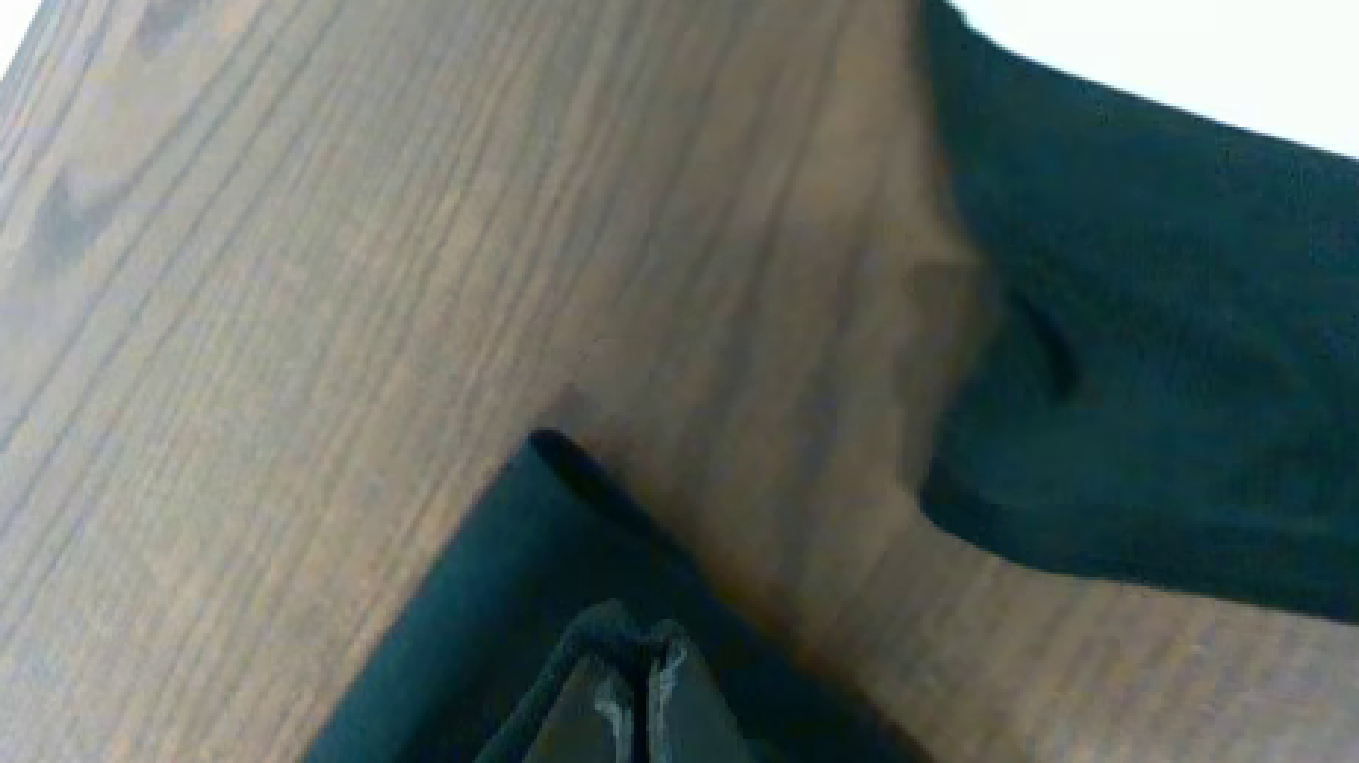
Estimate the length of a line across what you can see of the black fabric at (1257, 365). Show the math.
Physical size: about 6.4 cm
Edges: (1191, 587), (1321, 153)
Size in the image = sqrt((1321 - 1191)^2 + (587 - 153)^2) = 453 px
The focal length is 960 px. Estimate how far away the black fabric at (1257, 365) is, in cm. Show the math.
Distance = focal length * physical size / size in the image = 960 * 6.4 / 453 = 13.6 cm
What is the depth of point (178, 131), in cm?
29.0
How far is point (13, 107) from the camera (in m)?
0.34
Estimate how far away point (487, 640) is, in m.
0.20
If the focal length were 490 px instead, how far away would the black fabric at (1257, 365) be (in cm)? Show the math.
Distance = focal length * physical size / size in the image = 490 * 6.4 / 453 = 6.9 cm
